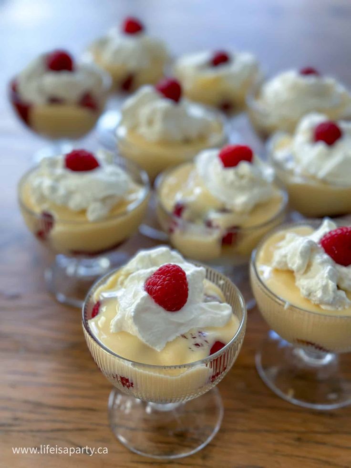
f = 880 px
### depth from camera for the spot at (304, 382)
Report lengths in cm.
About 56 cm.

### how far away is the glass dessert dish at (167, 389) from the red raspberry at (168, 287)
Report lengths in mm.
approx 55 mm

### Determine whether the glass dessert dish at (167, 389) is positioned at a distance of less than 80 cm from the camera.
yes

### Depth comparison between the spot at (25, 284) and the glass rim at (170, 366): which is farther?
The spot at (25, 284) is the farther one.

